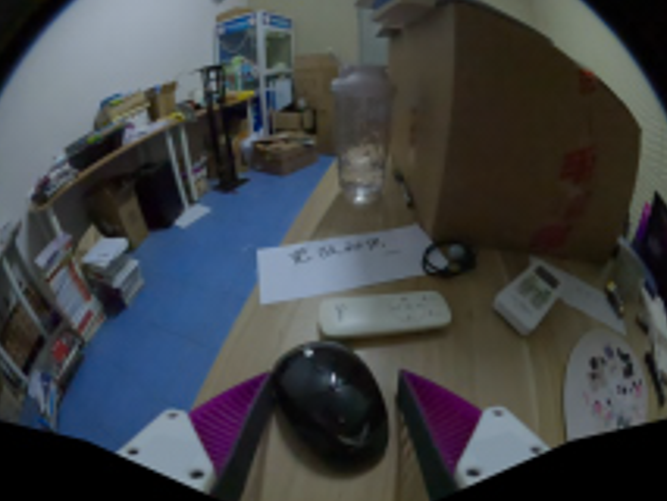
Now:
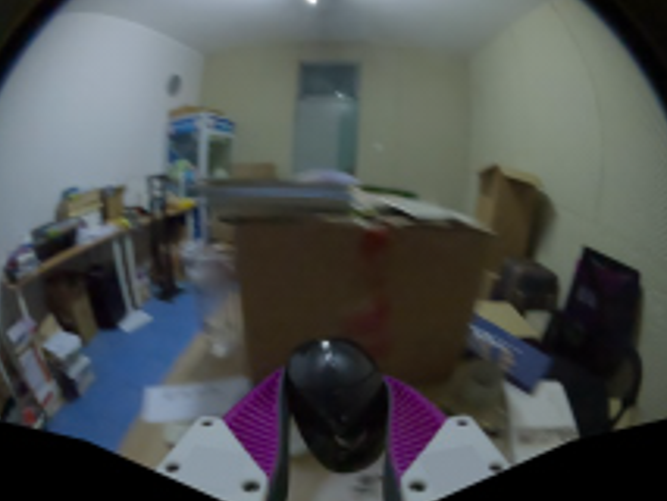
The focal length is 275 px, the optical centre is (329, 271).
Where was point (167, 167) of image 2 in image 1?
[221, 63]
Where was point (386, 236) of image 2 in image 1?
[593, 82]
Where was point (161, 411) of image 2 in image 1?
[292, 284]
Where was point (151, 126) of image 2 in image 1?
[199, 30]
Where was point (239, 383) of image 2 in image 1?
[409, 236]
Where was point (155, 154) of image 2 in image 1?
[205, 54]
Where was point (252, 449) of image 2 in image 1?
on the gripper
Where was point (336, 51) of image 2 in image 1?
out of view
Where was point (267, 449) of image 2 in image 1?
on the gripper
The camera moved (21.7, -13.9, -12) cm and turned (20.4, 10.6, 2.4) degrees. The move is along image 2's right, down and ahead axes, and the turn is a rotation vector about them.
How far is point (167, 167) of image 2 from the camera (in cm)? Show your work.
Same point in image 1: (221, 63)
Lens distortion: too large to triangulate
Estimated depth: about 297.3 cm
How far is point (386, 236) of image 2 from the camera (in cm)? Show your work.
Same point in image 1: (593, 82)
Lens distortion: too large to triangulate
Estimated depth: about 38.3 cm
